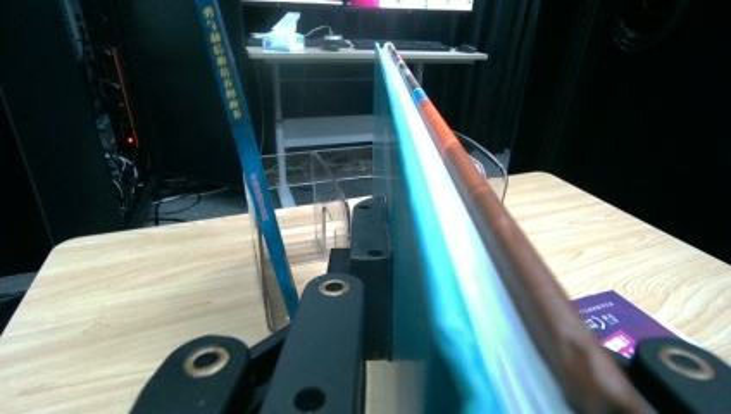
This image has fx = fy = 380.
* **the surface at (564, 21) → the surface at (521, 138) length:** 0.45 metres
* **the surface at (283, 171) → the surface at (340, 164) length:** 0.07 metres
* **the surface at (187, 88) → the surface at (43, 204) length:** 0.76 metres
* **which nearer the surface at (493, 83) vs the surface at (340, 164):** the surface at (340, 164)
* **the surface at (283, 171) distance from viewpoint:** 0.43 metres
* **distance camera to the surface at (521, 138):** 1.56 metres
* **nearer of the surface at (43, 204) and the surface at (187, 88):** the surface at (43, 204)
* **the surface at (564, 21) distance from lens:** 1.35 metres
